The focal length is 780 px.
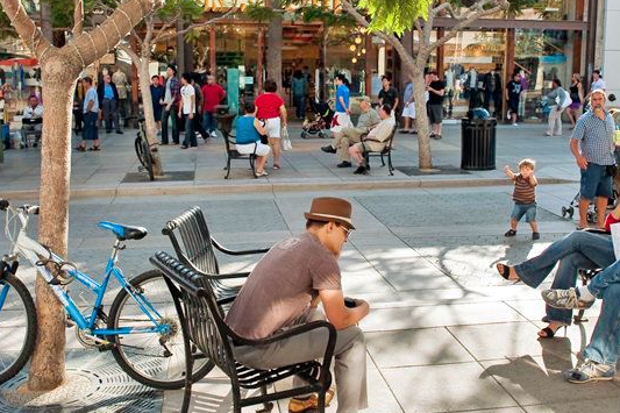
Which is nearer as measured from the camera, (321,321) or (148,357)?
(321,321)

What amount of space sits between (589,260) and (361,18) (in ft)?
30.6

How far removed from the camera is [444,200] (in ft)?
39.7

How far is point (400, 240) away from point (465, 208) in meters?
2.40

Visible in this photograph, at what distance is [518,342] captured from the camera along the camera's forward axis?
5642mm

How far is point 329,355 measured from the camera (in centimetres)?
409

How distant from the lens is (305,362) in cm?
422

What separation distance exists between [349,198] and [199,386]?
747cm

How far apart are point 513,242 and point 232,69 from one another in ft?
56.7

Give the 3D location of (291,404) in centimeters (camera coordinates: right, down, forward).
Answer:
(-11, 116, 463)

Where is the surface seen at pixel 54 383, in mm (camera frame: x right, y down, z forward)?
(-1620, 1120, 5055)

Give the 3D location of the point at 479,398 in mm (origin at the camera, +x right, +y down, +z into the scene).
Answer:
(1037, 1171, 4738)

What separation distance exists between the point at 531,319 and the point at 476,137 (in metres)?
8.61

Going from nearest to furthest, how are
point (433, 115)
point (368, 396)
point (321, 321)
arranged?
point (321, 321) → point (368, 396) → point (433, 115)

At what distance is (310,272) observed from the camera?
4.13m

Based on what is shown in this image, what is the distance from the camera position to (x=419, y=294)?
699cm

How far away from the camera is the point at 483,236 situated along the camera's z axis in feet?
31.1

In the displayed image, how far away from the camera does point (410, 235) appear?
9.58 metres

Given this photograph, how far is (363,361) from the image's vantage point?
167 inches

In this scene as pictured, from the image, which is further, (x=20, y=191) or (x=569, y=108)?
(x=569, y=108)

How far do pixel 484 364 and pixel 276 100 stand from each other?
10.4m

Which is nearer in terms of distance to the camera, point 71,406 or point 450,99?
point 71,406

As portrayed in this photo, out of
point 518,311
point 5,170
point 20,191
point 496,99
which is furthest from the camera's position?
point 496,99
